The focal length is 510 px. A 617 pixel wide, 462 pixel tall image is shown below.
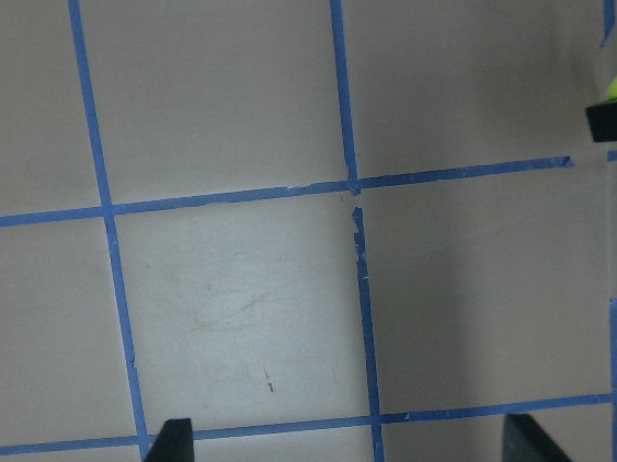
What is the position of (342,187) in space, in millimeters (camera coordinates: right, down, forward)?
(32, -41, 485)

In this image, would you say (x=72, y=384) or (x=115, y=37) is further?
(x=72, y=384)

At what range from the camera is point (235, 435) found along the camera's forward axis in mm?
517

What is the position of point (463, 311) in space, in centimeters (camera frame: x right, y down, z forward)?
(15.1, 7.9, 49.6)

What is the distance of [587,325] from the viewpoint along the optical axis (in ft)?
1.62

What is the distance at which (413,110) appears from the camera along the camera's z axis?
47.5 cm

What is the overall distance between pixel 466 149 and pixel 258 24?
224 millimetres

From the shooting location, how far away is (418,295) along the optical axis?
1.626ft

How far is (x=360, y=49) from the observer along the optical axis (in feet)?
1.54

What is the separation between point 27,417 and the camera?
520mm

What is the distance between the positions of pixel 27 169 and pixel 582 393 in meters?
0.59

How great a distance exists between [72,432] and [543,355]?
19.09 inches

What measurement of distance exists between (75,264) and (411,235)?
33.1cm

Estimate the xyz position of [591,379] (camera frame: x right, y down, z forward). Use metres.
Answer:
(0.280, 0.147, 0.500)

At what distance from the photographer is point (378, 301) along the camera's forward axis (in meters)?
0.50

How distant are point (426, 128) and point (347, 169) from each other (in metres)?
0.08

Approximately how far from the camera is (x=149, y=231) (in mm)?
495

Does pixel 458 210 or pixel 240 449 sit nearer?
pixel 458 210

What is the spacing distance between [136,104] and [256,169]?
12.8 cm

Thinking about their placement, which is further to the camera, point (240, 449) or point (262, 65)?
point (240, 449)

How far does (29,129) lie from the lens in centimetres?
48.6
